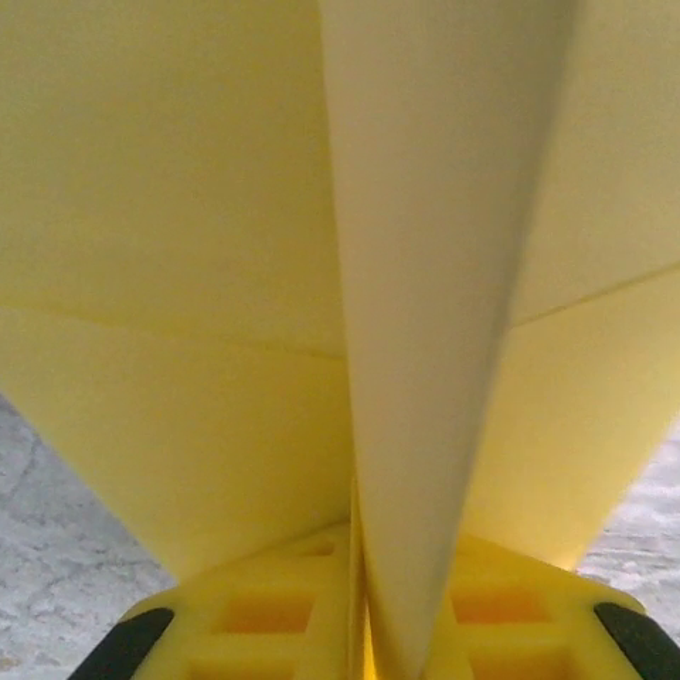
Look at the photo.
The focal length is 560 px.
Prompt: How far is the paper plane at (x=197, y=284) from the end of the gripper fingers? Roughly is fine.
Response: 0.05 metres

